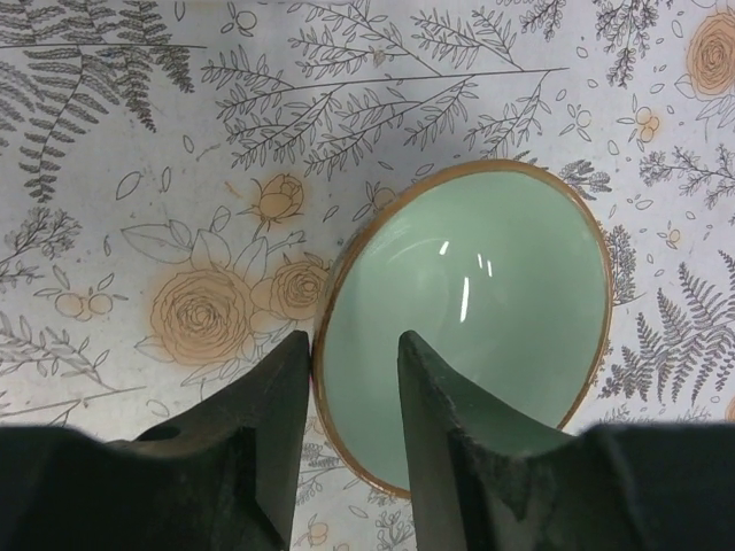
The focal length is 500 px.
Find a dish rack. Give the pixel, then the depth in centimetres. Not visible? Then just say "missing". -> missing
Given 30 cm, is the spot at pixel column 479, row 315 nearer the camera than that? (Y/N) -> Y
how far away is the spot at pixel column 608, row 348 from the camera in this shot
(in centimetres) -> The depth is 28.2 cm.
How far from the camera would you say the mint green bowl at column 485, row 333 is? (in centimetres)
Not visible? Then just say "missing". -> Somewhere near 19.6 cm.
